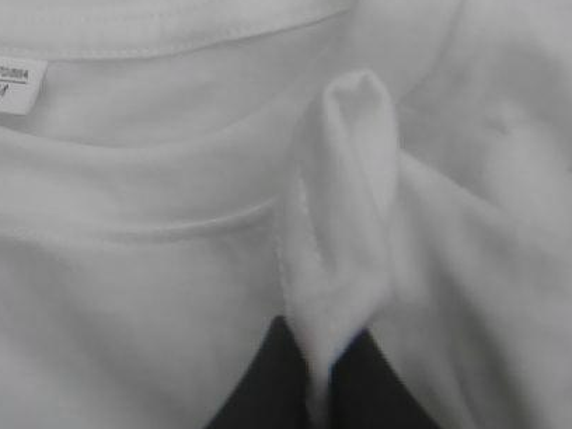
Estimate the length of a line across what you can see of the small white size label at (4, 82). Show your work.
Actual size ≈ 1.4 cm
Edge pixels: (2, 112), (7, 56)
Size in pixels = sqrt((7 - 2)^2 + (112 - 56)^2) = 56 px
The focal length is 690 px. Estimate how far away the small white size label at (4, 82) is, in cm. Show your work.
Depth = focal length * actual size / size in pixels = 690 * 1.4 / 56 = 17.2 cm
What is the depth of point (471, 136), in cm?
14.3
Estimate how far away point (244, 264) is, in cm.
15.6
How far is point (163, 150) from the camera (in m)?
0.158
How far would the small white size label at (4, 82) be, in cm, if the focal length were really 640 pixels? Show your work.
Depth = focal length * actual size / size in pixels = 640 * 1.4 / 56 = 16.0 cm
